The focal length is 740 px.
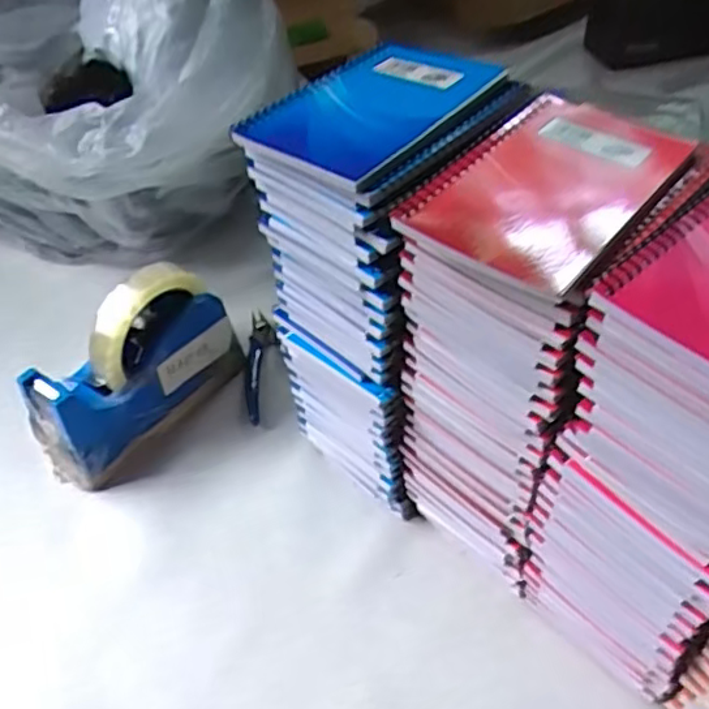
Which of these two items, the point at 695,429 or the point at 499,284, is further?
the point at 499,284

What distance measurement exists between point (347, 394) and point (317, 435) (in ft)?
0.29

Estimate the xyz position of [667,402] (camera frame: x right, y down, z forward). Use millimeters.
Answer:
(117, 18, 275)

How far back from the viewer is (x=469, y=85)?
0.39m

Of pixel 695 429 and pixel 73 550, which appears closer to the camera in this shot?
pixel 695 429

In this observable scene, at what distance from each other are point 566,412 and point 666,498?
0.176 ft

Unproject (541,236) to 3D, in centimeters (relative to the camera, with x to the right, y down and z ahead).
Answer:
(8.9, -5.6, 34.8)

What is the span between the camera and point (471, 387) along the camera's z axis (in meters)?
0.37

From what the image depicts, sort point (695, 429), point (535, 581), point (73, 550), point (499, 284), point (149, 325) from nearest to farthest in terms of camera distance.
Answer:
point (695, 429)
point (499, 284)
point (535, 581)
point (73, 550)
point (149, 325)

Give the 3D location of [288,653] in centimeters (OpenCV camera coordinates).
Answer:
(-4.0, 18.2, 44.6)

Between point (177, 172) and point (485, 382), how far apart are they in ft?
1.15

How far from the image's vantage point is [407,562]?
487 mm

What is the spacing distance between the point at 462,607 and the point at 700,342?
10.46 inches

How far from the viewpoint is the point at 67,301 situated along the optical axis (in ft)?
2.43

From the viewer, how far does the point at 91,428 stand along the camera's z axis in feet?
1.69

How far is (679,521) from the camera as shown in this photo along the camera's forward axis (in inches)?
11.94

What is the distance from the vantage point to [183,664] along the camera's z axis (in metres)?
0.45

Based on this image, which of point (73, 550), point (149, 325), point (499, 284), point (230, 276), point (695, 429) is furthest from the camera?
point (230, 276)

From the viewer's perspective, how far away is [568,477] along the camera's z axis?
34.4cm

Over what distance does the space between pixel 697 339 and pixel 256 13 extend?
1.723 feet

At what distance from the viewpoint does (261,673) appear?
44.1 centimetres

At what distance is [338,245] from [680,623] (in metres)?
0.24

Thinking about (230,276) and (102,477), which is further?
(230,276)
